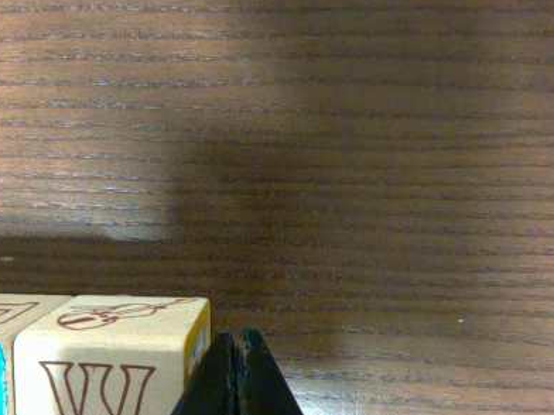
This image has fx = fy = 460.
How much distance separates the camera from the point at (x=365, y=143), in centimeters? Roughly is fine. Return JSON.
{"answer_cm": 11}
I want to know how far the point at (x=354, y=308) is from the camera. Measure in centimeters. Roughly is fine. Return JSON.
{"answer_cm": 11}
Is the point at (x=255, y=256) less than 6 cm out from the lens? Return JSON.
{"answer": false}
